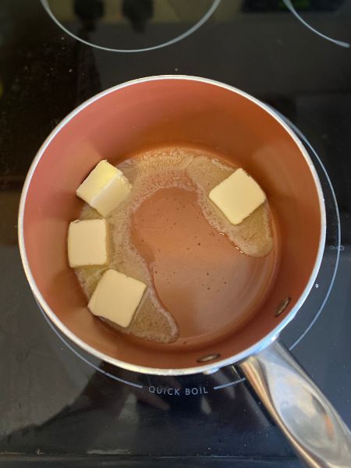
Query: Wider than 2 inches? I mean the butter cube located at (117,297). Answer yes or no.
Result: no
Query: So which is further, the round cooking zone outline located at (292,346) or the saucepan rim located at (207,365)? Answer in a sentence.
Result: The round cooking zone outline is farther.
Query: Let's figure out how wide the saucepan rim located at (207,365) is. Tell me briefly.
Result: About 7.0 inches, judging by the image.
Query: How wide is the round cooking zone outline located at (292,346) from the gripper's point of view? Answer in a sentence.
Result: It's about 8.1 inches across.
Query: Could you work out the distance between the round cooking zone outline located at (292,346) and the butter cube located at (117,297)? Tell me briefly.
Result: About 4.9 inches.
